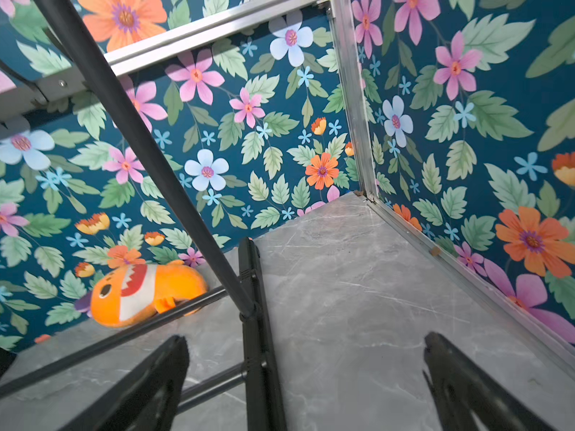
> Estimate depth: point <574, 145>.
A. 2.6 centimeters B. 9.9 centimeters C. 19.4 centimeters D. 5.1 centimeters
C. 19.4 centimeters
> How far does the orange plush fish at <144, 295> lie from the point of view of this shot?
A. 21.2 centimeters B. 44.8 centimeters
B. 44.8 centimeters
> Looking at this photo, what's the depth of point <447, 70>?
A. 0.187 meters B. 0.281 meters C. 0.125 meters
B. 0.281 meters
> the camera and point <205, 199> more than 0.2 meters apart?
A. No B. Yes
B. Yes
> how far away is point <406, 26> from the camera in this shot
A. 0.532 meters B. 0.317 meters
B. 0.317 meters
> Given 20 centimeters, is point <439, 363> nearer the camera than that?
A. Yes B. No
A. Yes
